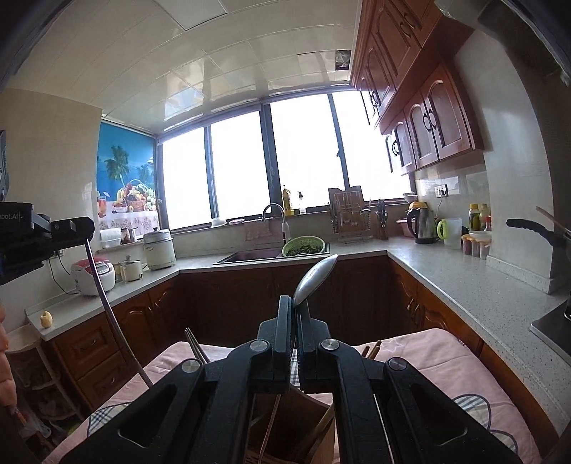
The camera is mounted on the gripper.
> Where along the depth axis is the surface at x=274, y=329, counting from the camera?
Depth: 0.3 ft.
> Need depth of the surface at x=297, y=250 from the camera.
5.2 ft, roughly.
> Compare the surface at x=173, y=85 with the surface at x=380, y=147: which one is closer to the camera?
The surface at x=173, y=85 is closest.
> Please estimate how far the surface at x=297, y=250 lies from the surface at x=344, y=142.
It's about 3.7 ft.
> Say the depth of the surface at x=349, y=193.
Somewhere near 5.4 ft.
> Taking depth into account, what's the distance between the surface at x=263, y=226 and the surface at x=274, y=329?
~5.9 ft
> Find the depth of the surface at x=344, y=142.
It's 6.1 ft away.
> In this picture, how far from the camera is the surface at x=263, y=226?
Close to 6.1 ft.
